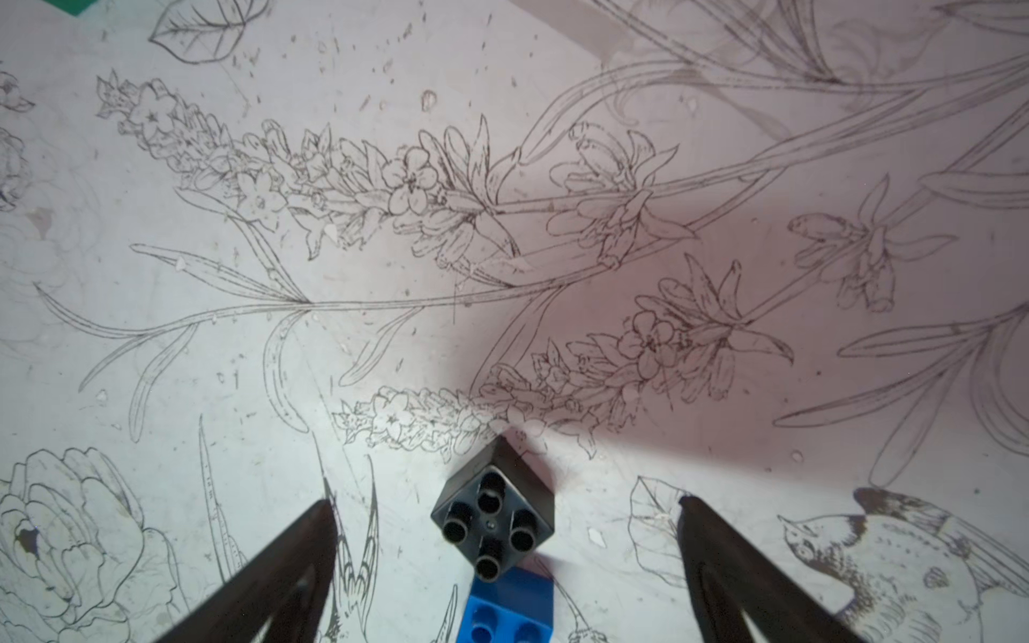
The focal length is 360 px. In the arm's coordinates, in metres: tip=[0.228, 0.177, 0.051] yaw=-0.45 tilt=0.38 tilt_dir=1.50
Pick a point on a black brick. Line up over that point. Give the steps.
Black brick: pixel (493, 523)
Where the gripper would land: (525, 441)
Offset right in the image: about -0.008 m
Offset up in the image: about -0.020 m
Image right, in the arm's axes = (cos(yaw), sin(yaw)) = (cos(-0.45), sin(-0.45)) = (0.900, -0.435)
Image up, in the arm's axes = (-sin(yaw), cos(yaw)) = (0.435, 0.900)
Move = offset right * image right + offset up * image up = -0.008 * (0.900, -0.435) + (-0.020) * (0.435, 0.900) = (-0.016, -0.015) m
Target = tip + move = (0.228, 0.177) + (-0.016, -0.015) = (0.212, 0.162) m
Distance to move = sqrt((-0.016)^2 + (-0.015)^2) = 0.022 m
Already lined up (within 0.02 m)? 0.022 >= 0.02, so no
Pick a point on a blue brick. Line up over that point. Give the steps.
Blue brick: pixel (510, 612)
Where the gripper would land: (525, 441)
Offset right in the image: about -0.003 m
Offset up in the image: about -0.052 m
Image right, in the arm's axes = (cos(yaw), sin(yaw)) = (cos(-0.45), sin(-0.45)) = (0.900, -0.435)
Image up, in the arm's axes = (-sin(yaw), cos(yaw)) = (0.435, 0.900)
Move = offset right * image right + offset up * image up = -0.003 * (0.900, -0.435) + (-0.052) * (0.435, 0.900) = (-0.025, -0.045) m
Target = tip + move = (0.228, 0.177) + (-0.025, -0.045) = (0.203, 0.132) m
Distance to move = sqrt((-0.025)^2 + (-0.045)^2) = 0.051 m
Already lined up (within 0.02 m)? 0.051 >= 0.02, so no
